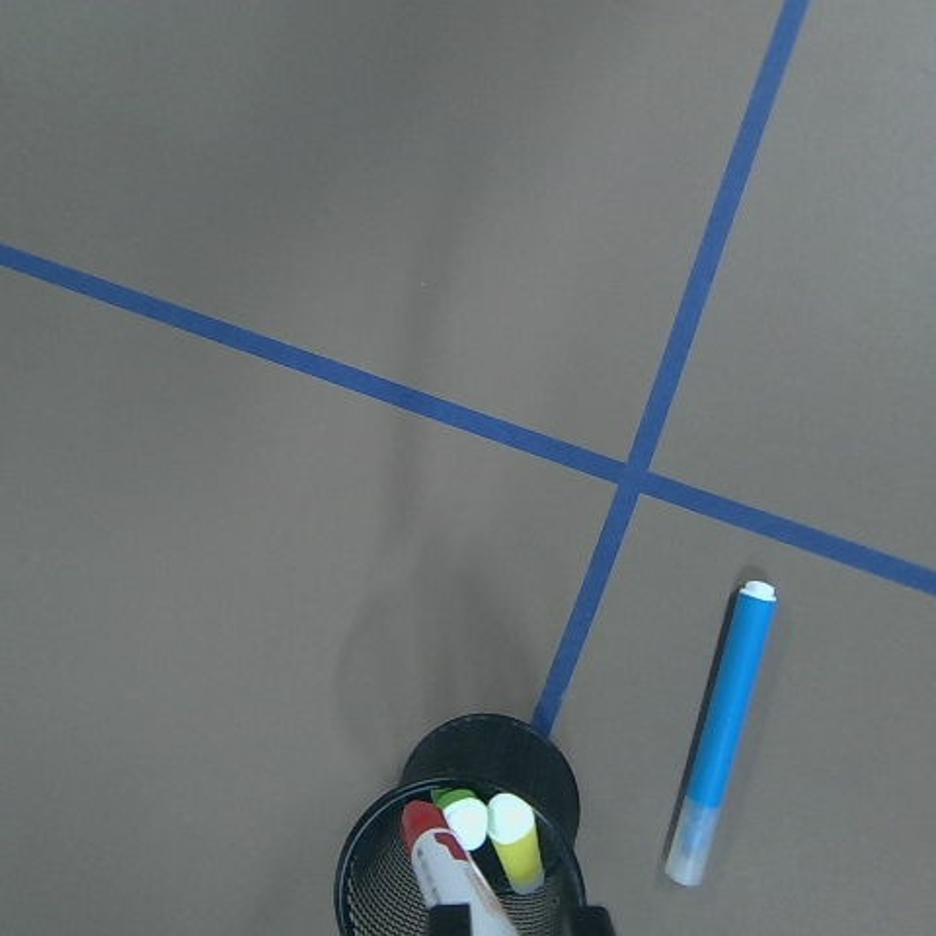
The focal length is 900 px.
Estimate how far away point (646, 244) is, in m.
0.399
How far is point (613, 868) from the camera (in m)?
0.404
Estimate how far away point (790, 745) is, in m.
0.392
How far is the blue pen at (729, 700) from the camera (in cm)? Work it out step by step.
Physical size ~ 13.4 cm
Edge pixels: (680, 882), (762, 582)
Size in pixels = sqrt((762 - 680)**2 + (882 - 582)**2) = 311 px
Depth = focal length * physical size / size in pixels = 900 * 13.4 / 311 = 38.8 cm
